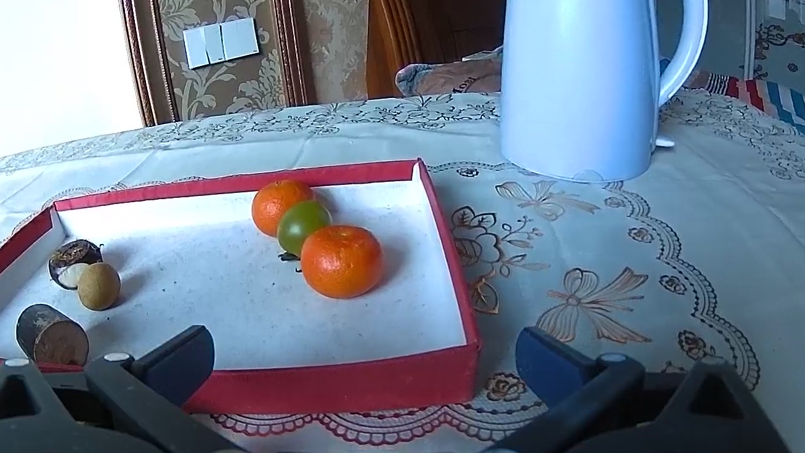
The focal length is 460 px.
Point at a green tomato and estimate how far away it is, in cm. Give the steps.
Position in the image: (308, 215)
Endpoints: (280, 245), (321, 205)
Size in pixels = sqrt((321 - 280)**2 + (245 - 205)**2) = 57 px
Actual size ~ 3.4 cm
Distance from the camera = focal length * actual size / size in pixels = 460 * 3.4 / 57 = 27.4 cm
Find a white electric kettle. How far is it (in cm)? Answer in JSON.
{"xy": [585, 90], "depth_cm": 32.8}
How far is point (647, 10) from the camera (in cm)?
30.3
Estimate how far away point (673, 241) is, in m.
0.251
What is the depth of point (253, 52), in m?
1.020
